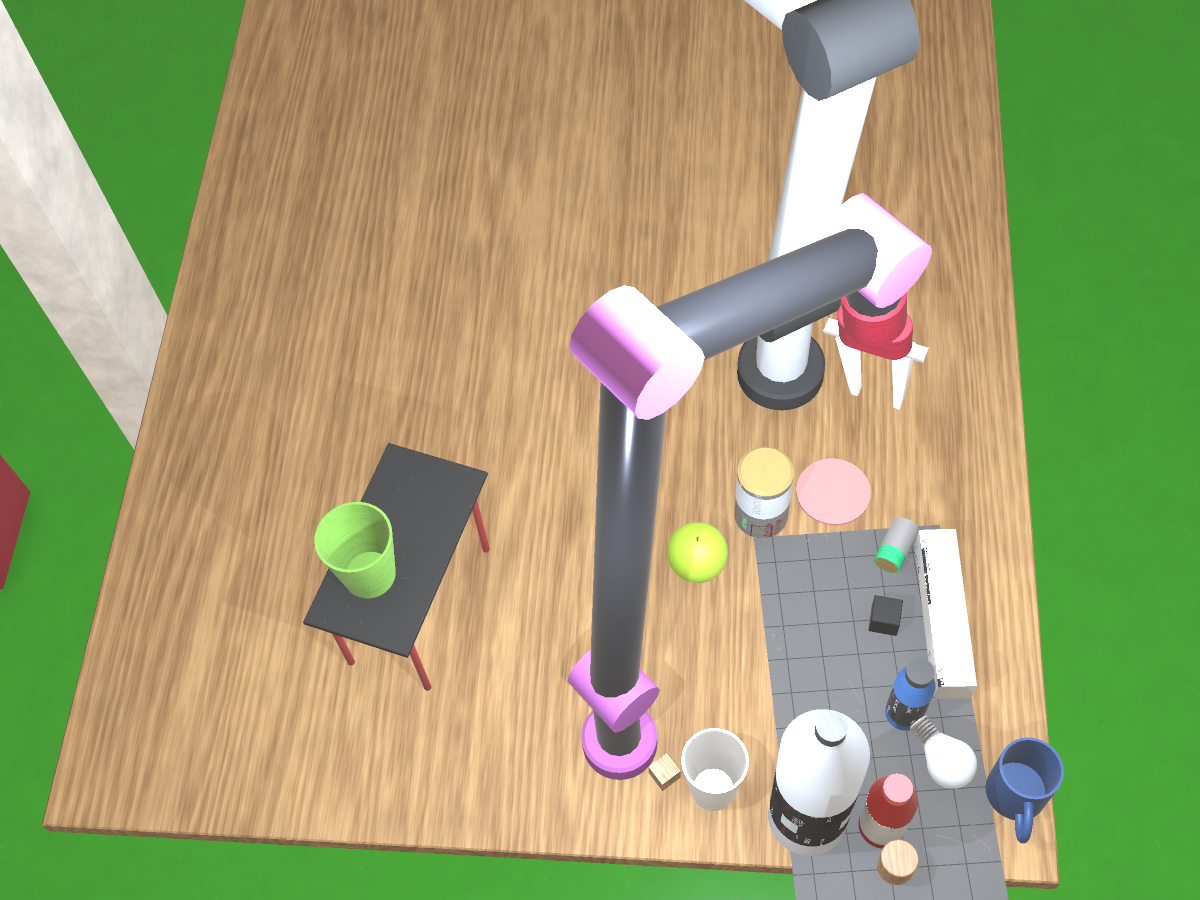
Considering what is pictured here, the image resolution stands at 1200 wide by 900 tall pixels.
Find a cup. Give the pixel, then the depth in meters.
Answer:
[358,547], 1.673 meters

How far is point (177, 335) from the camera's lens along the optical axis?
80.67 inches

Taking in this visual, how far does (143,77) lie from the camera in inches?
134.43

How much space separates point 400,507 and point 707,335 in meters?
0.71

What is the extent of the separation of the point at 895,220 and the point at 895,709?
0.67 m

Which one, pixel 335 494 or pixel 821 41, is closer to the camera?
pixel 821 41

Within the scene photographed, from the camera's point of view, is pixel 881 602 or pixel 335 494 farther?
pixel 335 494

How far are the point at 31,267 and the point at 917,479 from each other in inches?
50.36

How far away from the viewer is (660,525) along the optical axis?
1.88 metres

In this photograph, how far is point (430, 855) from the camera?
2533mm

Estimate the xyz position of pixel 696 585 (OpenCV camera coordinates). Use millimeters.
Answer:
(117, 164, 1836)

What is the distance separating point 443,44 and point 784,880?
1.44 metres

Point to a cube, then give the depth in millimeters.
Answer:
(664, 772), 1699 millimeters

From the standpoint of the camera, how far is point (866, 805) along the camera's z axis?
1612 millimetres

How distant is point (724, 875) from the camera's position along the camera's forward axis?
8.185ft

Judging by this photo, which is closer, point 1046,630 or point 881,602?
point 881,602

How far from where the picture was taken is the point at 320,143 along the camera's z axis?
2.20 metres

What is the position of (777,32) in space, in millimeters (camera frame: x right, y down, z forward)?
(266, -625, 2265)

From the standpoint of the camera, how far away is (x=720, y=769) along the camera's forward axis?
5.636 ft
